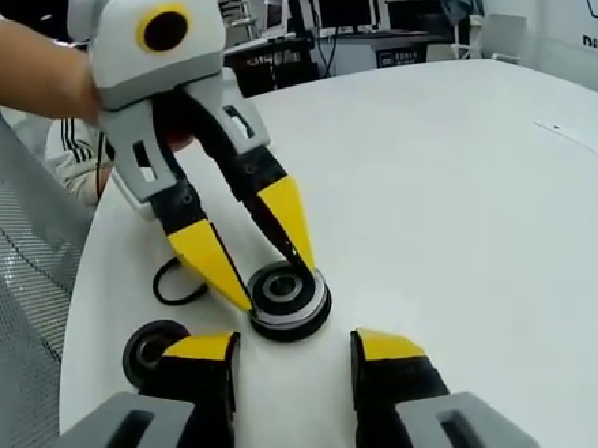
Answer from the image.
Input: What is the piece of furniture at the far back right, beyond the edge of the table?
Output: A chair
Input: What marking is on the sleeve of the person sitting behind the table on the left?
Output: The pale sleeve has dark stripes running along it.
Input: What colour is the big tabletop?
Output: White
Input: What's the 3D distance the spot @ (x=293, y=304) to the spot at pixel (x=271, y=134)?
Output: 28.2 centimetres
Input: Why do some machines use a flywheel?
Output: A flywheel stores energy as it spins, which helps keep a machine's speed steady.
